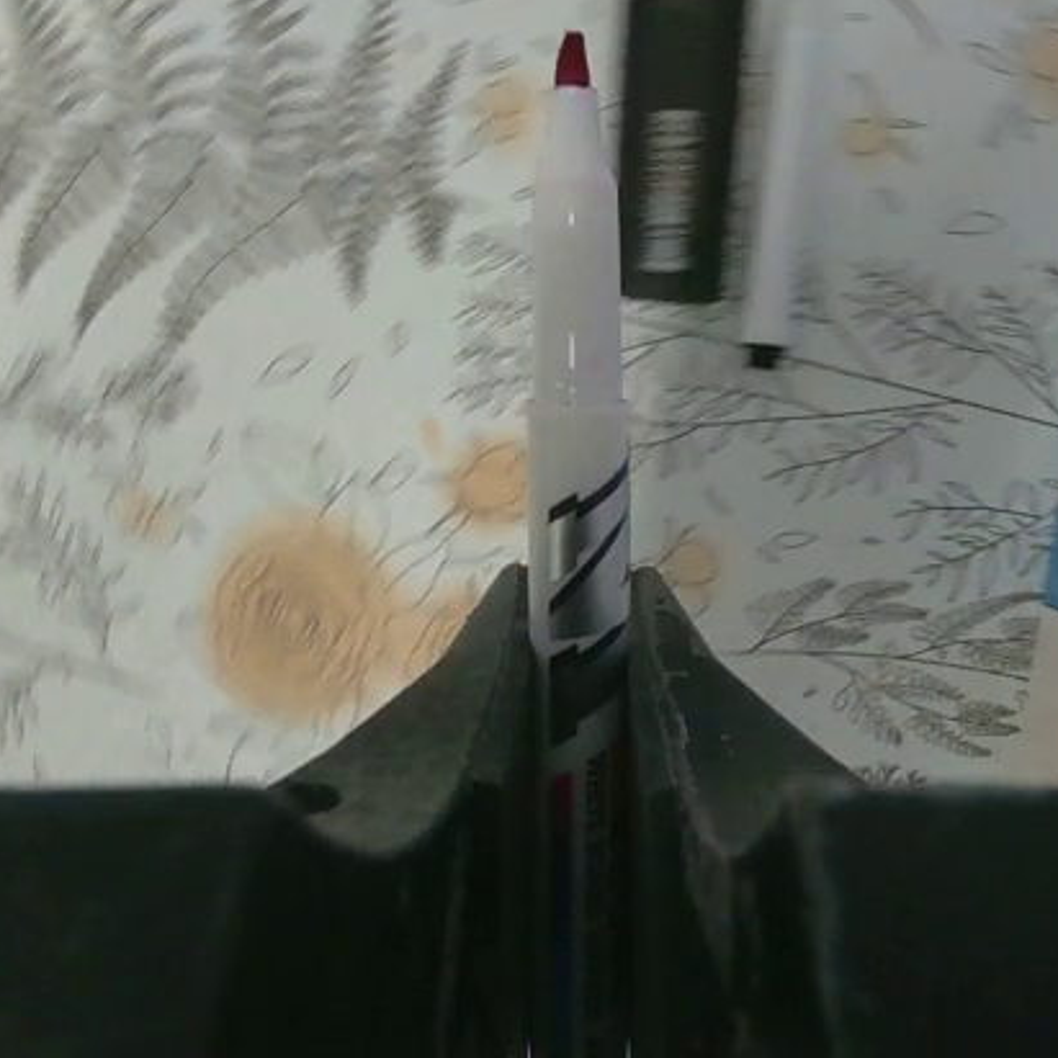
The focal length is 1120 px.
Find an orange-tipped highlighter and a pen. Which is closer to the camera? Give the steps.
Orange-tipped highlighter: at (678, 34), depth ≈ 22.5 cm
Pen: at (588, 554), depth ≈ 10.8 cm
Comparison: 10.8 < 22.5
Closer: pen
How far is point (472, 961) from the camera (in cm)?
6.5
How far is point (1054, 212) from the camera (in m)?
0.23
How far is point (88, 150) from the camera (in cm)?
25.5
